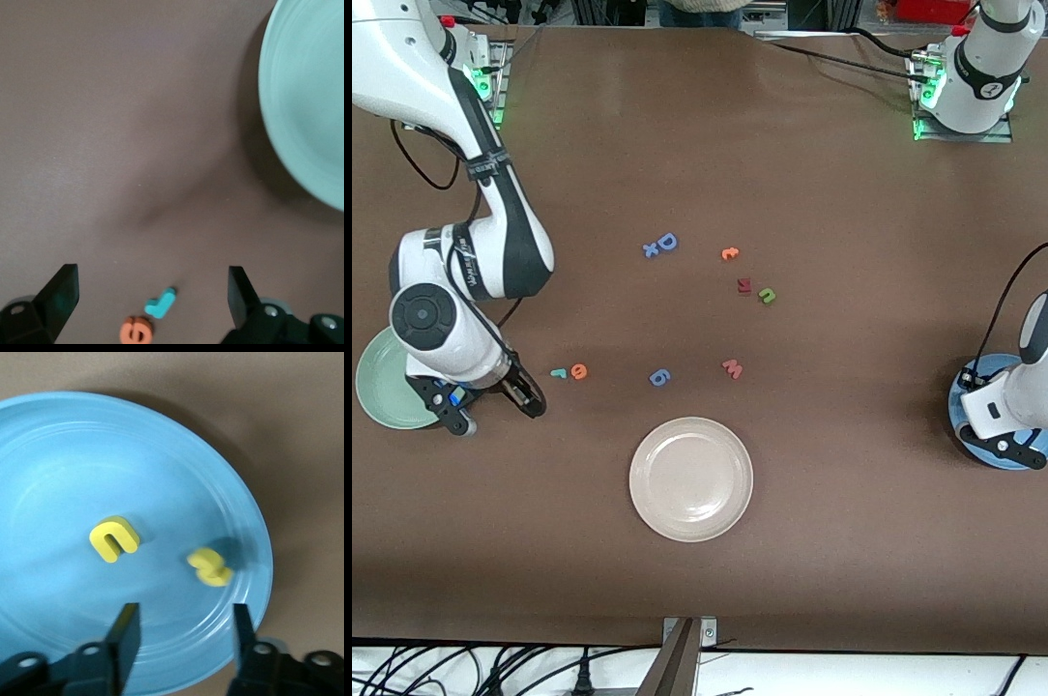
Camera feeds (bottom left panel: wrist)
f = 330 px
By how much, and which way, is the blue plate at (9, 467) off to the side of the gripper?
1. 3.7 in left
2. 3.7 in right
1
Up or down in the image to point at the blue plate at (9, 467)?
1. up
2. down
1
